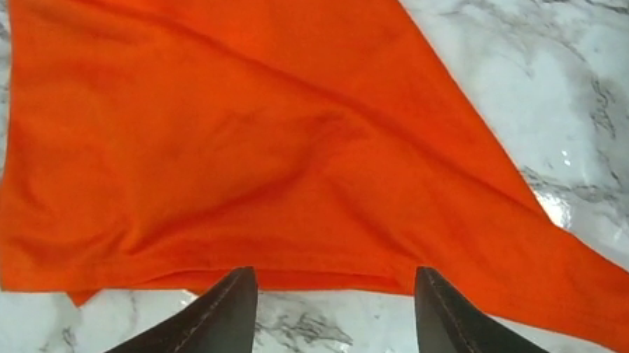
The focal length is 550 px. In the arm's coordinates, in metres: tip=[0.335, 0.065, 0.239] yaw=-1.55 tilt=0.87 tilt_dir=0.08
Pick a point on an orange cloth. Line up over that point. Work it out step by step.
Orange cloth: at (230, 98)
Going straight down, the gripper lands at: (370, 236)
Offset right in the image ≈ -0.084 m
Offset up in the image ≈ 0.087 m
Image right, in the arm's axes = (cos(yaw), sin(yaw)) = (cos(-1.55), sin(-1.55)) = (0.021, -1.000)
Image up, in the arm's axes = (-sin(yaw), cos(yaw)) = (1.000, 0.021)
Move = offset right * image right + offset up * image up = -0.084 * (0.021, -1.000) + 0.087 * (1.000, 0.021) = (0.085, 0.086) m
New position = tip + move = (0.335, 0.065) + (0.085, 0.086) = (0.420, 0.151) m
Distance to move = sqrt(0.085^2 + 0.086^2) = 0.121 m
Already lined up (within 0.02 m)? 0.121 >= 0.02, so no
